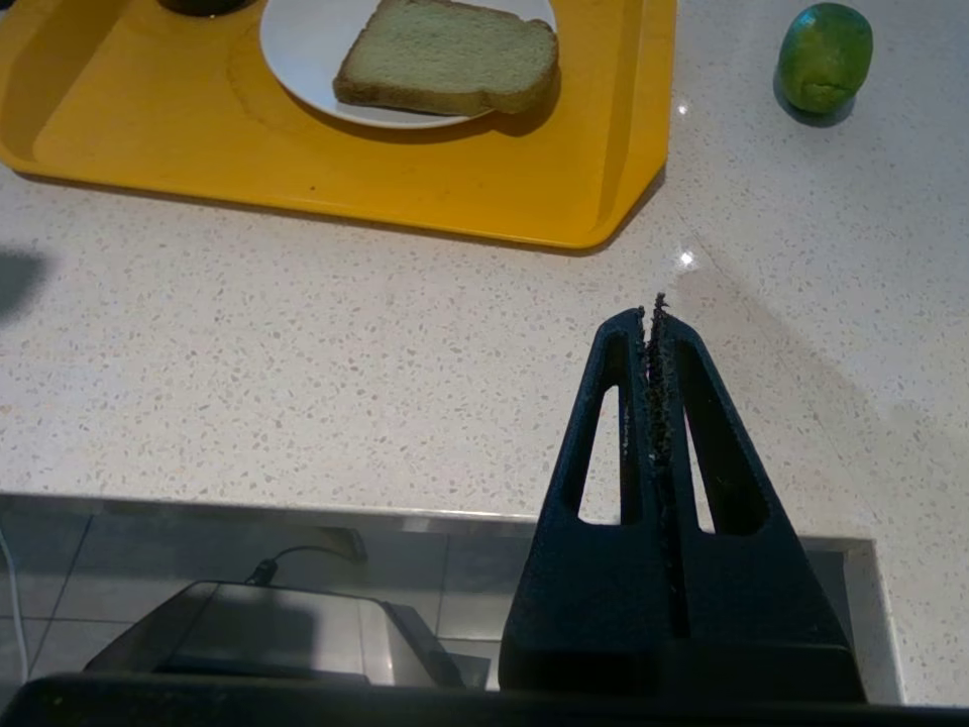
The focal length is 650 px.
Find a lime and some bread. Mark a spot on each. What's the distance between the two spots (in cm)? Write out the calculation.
Lime: at (824, 62), depth ≈ 43.7 cm
Bread: at (446, 57), depth ≈ 42.5 cm
Gap across the image ≈ 25.3 cm
Depth gap = 43.7 - 42.5 = 1.2 cm
Total distance = √(gap across the image² + depth gap²) = √(25.3² + 1.2²) = 25.3 cm
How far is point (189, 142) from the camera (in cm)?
41.2
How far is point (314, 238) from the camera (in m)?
0.390
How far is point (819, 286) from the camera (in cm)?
41.1
